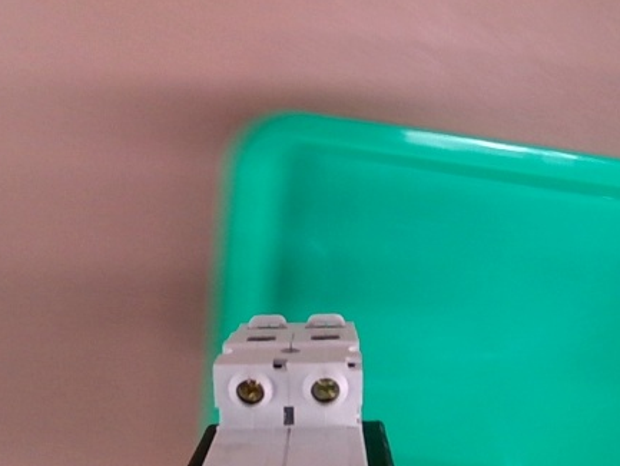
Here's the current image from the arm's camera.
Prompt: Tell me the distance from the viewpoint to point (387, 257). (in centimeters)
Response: about 33.5 centimeters

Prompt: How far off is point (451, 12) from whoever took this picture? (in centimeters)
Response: about 29.6 centimeters

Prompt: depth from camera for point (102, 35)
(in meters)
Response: about 0.316 meters

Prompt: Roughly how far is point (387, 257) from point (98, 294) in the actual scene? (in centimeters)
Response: about 18.6 centimeters

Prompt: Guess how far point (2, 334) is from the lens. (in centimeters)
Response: about 37.3 centimeters

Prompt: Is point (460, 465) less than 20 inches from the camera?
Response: yes

